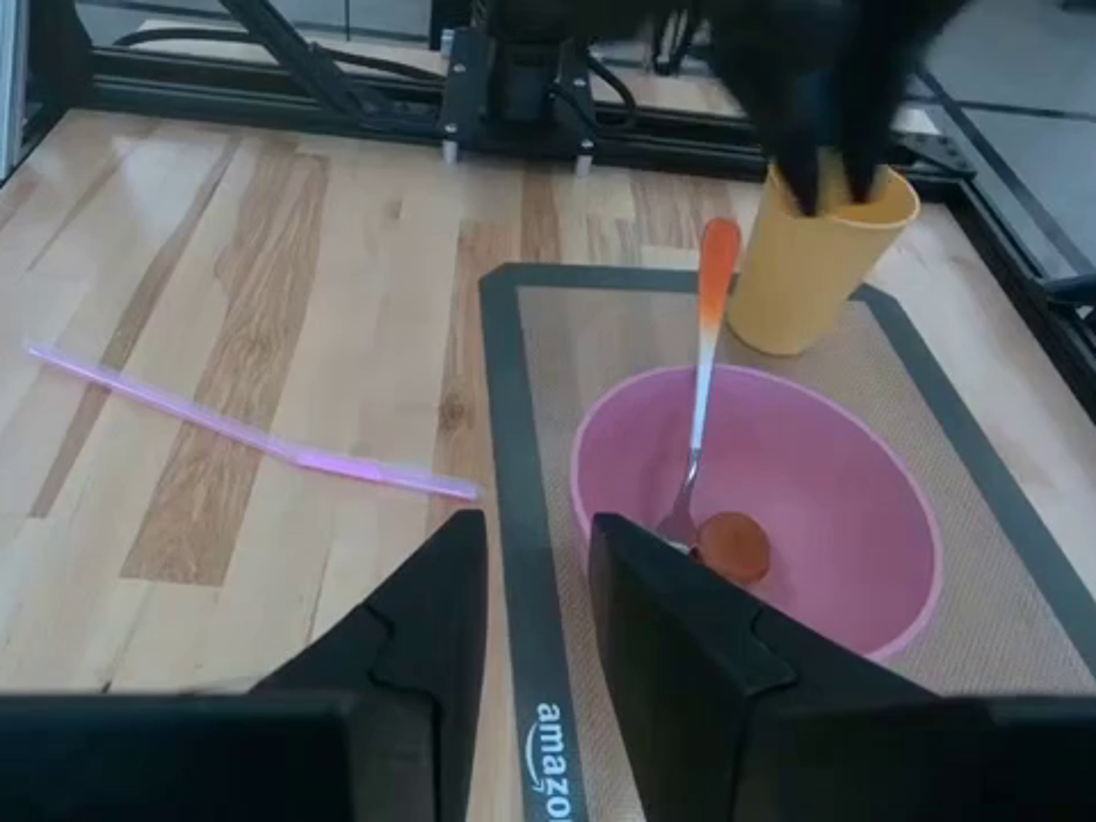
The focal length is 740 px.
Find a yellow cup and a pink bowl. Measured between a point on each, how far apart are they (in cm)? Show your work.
Yellow cup: at (811, 259), depth ≈ 40.7 cm
Pink bowl: at (800, 469), depth ≈ 35.1 cm
Gap in the image plane ≈ 11.6 cm
Depth gap = 40.7 - 35.1 = 5.6 cm
Total distance = √(gap in the image plane² + depth gap²) = √(11.6² + 5.6²) = 12.9 cm
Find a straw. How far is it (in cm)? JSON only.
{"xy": [318, 460], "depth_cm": 37.9}
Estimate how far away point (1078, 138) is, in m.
2.758
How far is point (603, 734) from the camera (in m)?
0.301
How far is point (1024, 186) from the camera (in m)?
2.488
